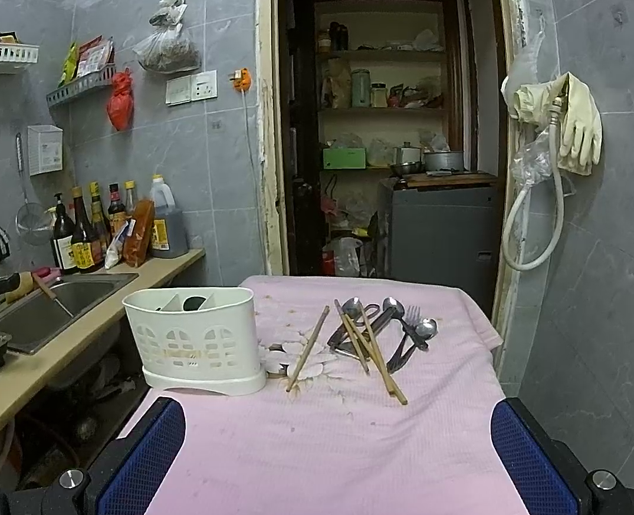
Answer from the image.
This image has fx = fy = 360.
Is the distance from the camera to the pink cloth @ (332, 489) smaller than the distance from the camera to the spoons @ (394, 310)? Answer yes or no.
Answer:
yes
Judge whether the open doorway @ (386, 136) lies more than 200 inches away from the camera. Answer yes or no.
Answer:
no
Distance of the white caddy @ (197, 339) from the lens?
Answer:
~16.7 inches
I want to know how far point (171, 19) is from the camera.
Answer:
~32.7 inches
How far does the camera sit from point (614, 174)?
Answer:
~22.8 inches
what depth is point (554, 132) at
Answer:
~27.4 inches
